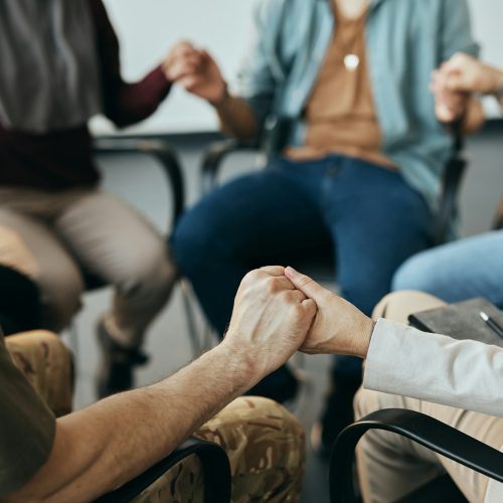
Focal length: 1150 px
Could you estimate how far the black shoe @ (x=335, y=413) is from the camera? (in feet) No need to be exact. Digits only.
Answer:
11
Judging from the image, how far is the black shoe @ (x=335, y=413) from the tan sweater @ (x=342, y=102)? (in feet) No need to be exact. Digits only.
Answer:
3
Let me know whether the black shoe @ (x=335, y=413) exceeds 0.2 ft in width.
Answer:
yep
